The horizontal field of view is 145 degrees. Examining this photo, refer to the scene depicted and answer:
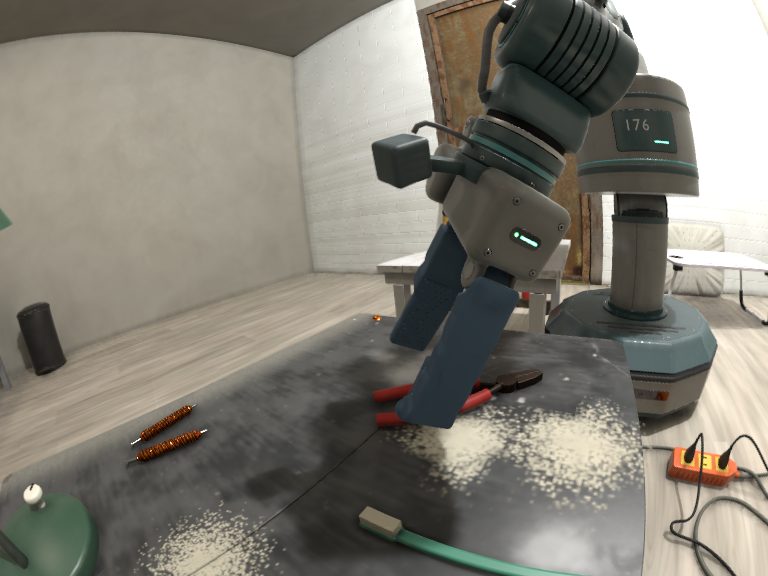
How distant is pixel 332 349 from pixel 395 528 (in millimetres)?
313

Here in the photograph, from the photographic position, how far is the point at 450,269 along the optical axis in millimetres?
217

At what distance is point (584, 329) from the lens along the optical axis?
0.587m

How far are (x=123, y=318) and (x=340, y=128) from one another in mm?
2243

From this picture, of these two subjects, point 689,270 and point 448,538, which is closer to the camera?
point 448,538

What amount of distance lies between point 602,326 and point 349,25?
113.19 inches

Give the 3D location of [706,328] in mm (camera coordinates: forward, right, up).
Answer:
(433, 781, -98)

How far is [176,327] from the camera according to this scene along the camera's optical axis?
62.21 inches

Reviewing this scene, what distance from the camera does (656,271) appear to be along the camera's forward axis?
518 millimetres

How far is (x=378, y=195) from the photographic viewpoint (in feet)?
7.469

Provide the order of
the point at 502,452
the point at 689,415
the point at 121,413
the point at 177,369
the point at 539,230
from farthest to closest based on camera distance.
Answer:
the point at 177,369 > the point at 121,413 > the point at 689,415 > the point at 502,452 > the point at 539,230

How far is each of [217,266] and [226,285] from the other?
172 millimetres

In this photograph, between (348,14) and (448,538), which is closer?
(448,538)

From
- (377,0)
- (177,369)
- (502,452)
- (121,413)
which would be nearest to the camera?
(502,452)

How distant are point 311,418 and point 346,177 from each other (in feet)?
7.867

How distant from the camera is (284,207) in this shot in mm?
2610

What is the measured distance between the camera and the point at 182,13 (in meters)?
1.220

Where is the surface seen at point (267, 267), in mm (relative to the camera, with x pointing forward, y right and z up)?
(2519, -1016, 179)

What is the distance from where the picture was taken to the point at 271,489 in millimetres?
184

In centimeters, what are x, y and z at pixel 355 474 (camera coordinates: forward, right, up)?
(20.1, -2.2, -14.2)

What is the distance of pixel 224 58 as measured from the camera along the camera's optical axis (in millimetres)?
1853

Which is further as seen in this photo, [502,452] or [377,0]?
[377,0]

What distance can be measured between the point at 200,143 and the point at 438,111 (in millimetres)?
1798
